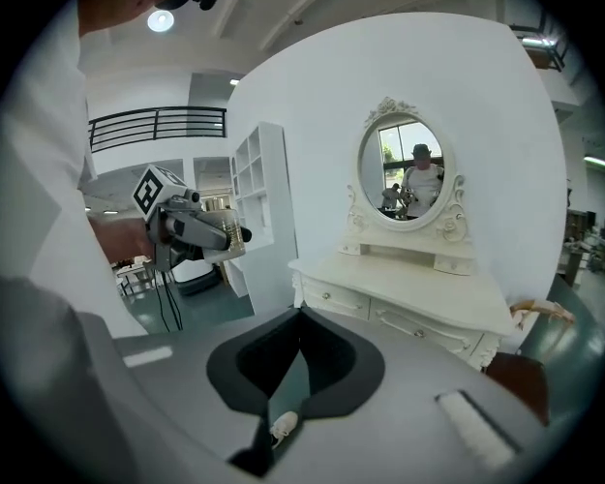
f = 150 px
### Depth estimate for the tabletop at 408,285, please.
50.2 cm

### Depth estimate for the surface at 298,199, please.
142.7 cm

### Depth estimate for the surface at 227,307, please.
170.4 cm

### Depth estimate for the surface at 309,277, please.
76.2 cm

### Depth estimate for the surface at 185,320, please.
142.3 cm

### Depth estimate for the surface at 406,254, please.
73.1 cm

